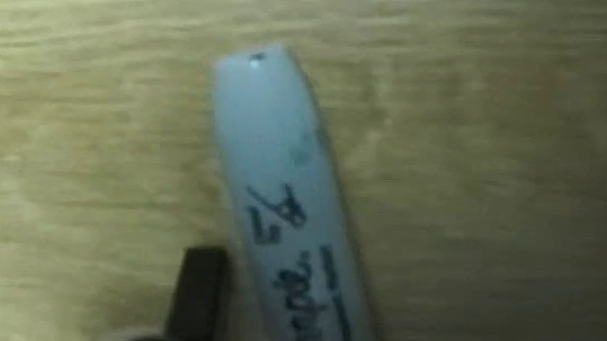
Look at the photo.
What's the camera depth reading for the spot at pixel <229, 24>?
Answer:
5.8 in
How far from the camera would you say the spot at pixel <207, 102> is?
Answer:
6.0 in
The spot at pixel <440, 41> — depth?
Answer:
5.7 in
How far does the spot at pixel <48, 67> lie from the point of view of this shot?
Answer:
6.0 in
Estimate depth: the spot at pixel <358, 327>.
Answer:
6.1 in
